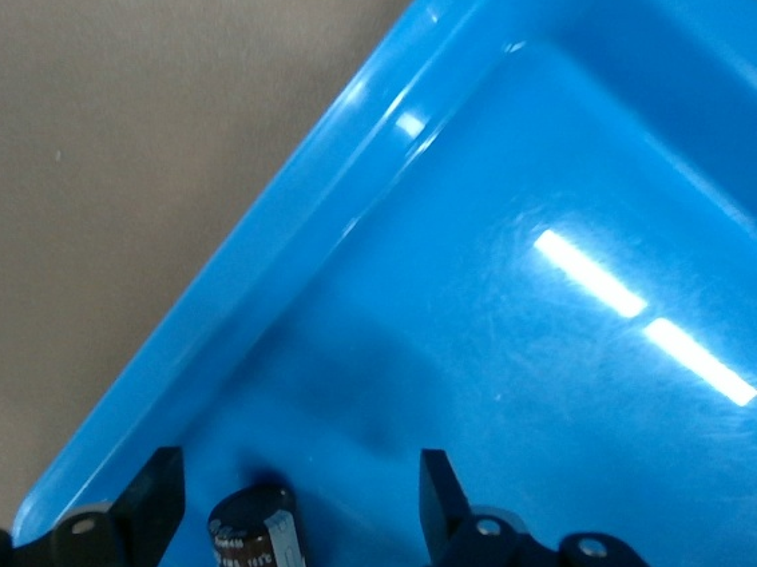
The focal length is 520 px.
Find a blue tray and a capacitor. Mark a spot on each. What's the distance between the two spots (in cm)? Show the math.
Blue tray: at (494, 268), depth ~ 15.9 cm
Capacitor: at (256, 528), depth ~ 15.4 cm
Difference across the image ~ 10.6 cm
Depth difference = 15.9 - 15.4 = 0.5 cm
Distance = sqrt(difference across the image**2 + depth difference**2) = sqrt(10.6**2 + 0.5**2) = 10.6 cm
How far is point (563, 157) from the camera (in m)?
0.151
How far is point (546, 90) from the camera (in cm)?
14.8
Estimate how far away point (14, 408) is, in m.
0.189
